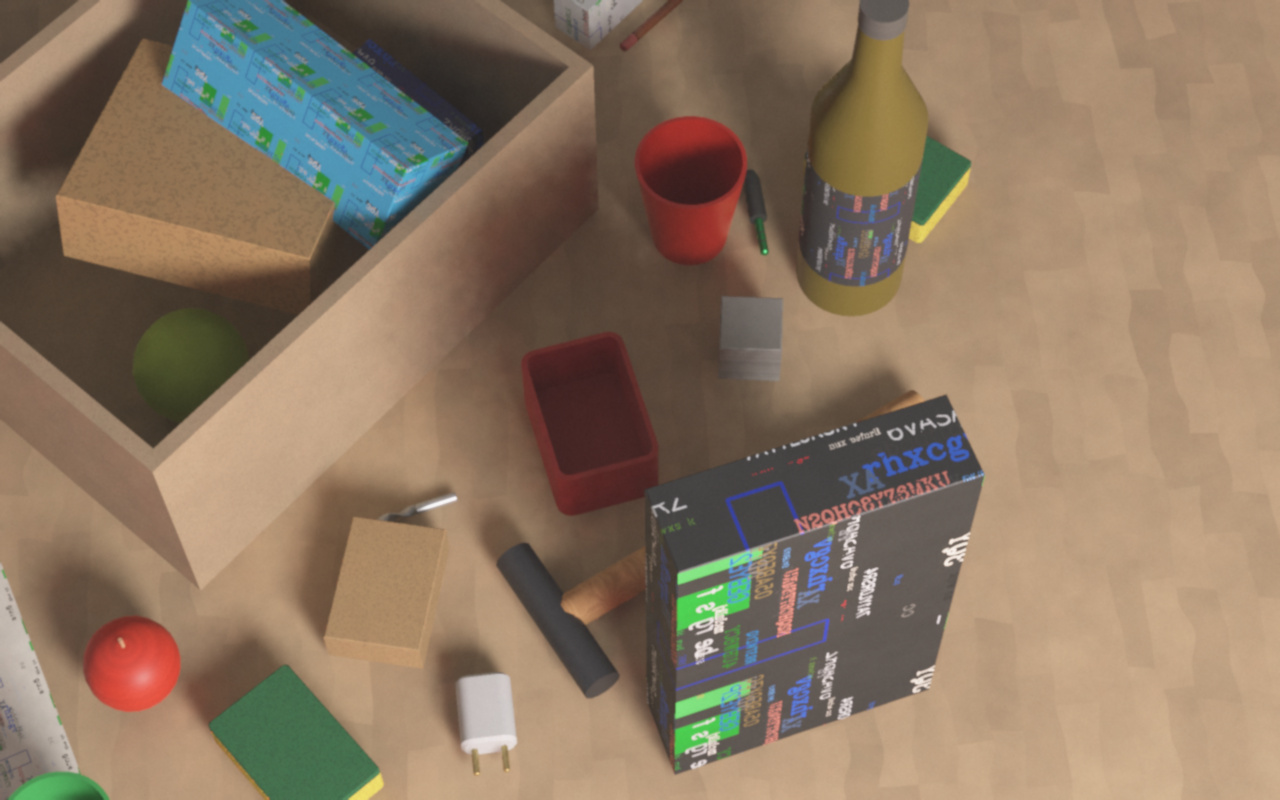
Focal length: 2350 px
3D distance between the plug at (756, 207) and the box at (312, 110) (m):
0.3
the sponge at (293, 744) distance from point (804, 649) (m):
0.3
sensor-to-point (804, 649) distance (m):
1.4
